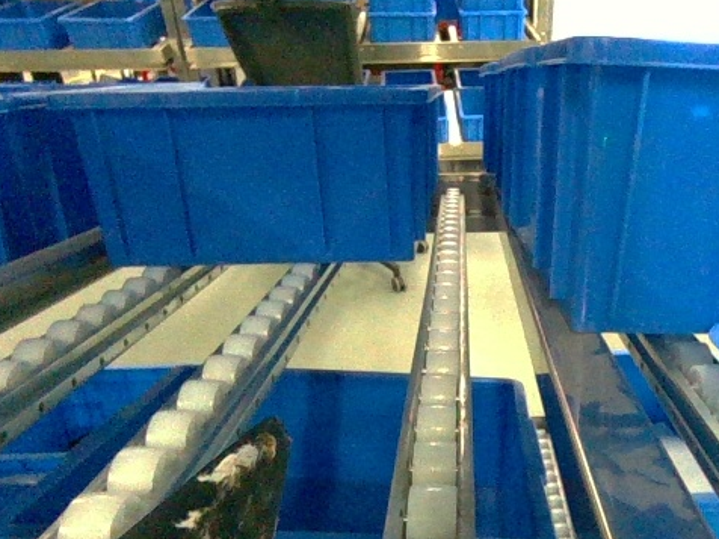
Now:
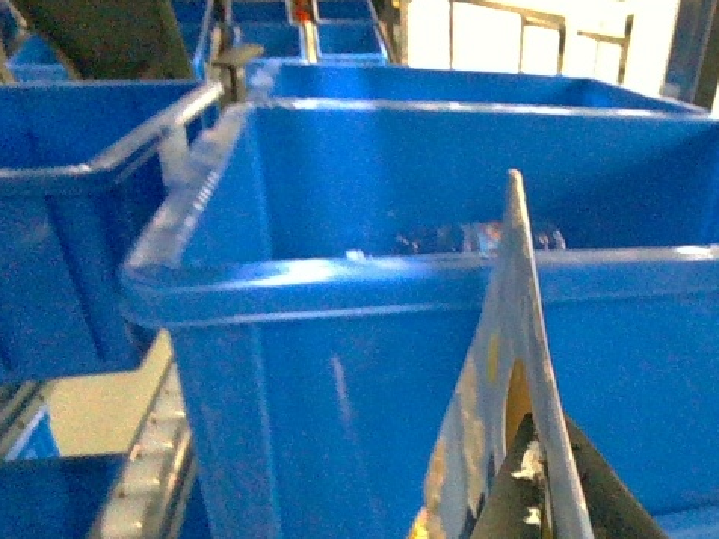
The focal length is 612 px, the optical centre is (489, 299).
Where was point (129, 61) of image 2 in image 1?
hidden
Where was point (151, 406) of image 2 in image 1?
[429, 277]
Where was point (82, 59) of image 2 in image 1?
hidden
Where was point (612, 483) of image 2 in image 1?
on the gripper
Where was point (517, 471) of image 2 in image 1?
on the gripper
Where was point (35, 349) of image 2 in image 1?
[344, 233]
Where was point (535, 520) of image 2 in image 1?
on the gripper
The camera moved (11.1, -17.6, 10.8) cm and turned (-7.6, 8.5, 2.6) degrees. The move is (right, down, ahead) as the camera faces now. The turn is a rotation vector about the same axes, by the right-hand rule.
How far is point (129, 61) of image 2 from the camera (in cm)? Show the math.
In image 1: hidden, so can't triangulate
Depth by eye ≈ 146.3 cm
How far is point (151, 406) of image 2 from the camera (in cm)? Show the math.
In image 1: (429, 277)
Lens distortion: small
Without the rotation = (429, 277) rotated by (7.6, -8.5, -2.6) degrees = (331, 198)
Shift in y = 198 − 406 = -208 px
Pixels from centre = 198 − 299 = -101 px
Depth = (focal length × move down − pixels from centre × move ahead) ÷ shift = (612 × (-17.6) − (-101) × 10.8) ÷ (-208) = (-10771.2 − (-1090.8)) ÷ (-208) = -9680.4 ÷ (-208) = 46.5 cm
